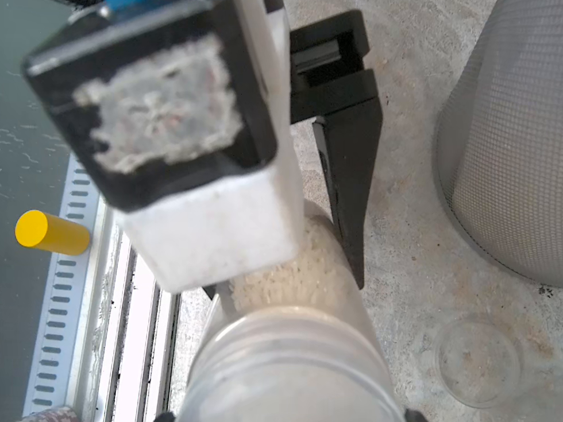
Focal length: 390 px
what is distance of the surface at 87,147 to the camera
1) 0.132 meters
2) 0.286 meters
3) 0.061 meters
3
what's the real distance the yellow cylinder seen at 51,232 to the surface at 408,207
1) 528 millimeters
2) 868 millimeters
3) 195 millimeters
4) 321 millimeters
4
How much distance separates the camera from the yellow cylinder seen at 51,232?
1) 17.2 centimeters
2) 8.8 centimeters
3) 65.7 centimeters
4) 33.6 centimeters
4
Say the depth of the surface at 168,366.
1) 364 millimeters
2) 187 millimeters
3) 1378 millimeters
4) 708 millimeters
1
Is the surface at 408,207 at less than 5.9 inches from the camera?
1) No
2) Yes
1
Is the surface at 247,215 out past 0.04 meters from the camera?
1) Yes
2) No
1
